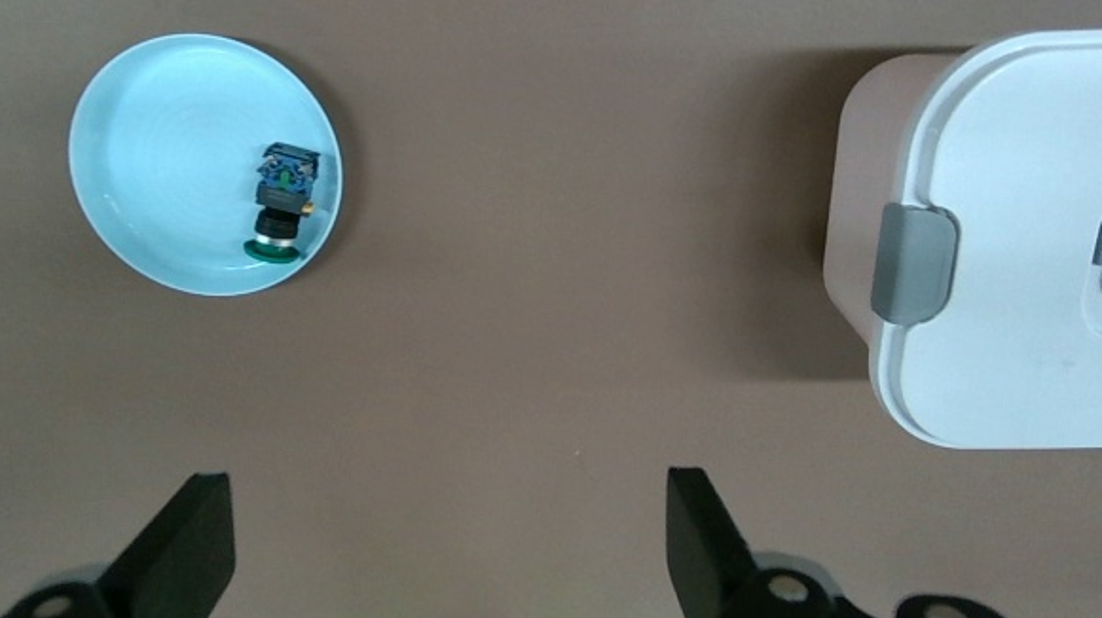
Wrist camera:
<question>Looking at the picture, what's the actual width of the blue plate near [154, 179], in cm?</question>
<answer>The real-world width of the blue plate near [154, 179] is close to 18.4 centimetres.</answer>
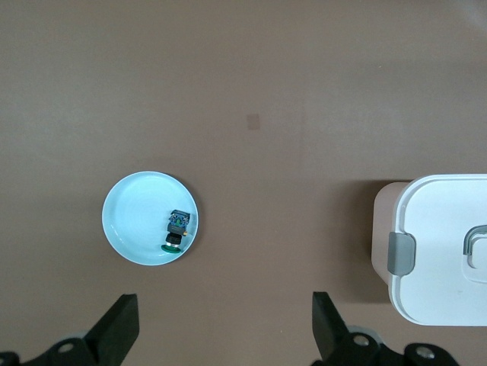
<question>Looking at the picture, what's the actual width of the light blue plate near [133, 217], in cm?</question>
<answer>The real-world width of the light blue plate near [133, 217] is close to 18.3 centimetres.</answer>
